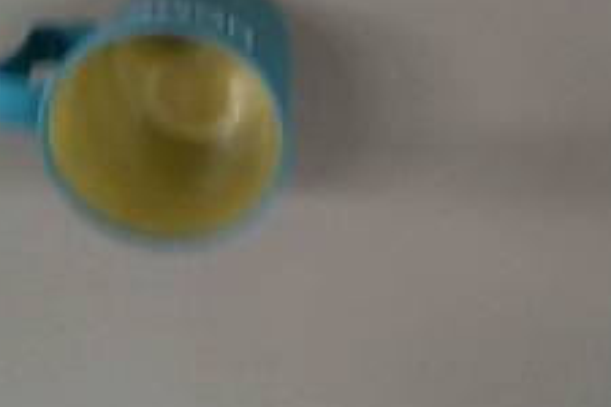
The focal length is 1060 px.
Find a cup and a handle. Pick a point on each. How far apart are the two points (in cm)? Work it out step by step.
Cup: pixel (150, 107), depth ≈ 44.5 cm
Handle: pixel (12, 93), depth ≈ 36.1 cm
Gap across the image ≈ 3.2 cm
Depth gap = 44.5 - 36.1 = 8.4 cm
Distance = sqrt(gap across the image^2 + depth gap^2) = sqrt(3.2^2 + 8.4^2) = 9.0 cm
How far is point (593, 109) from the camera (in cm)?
44.7
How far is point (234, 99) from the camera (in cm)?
44.4
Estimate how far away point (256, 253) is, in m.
0.470
